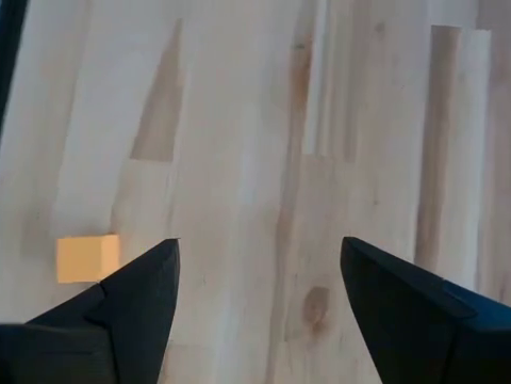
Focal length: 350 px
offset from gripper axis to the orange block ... 0.102m left and 0.061m down
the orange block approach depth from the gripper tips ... 0.096m
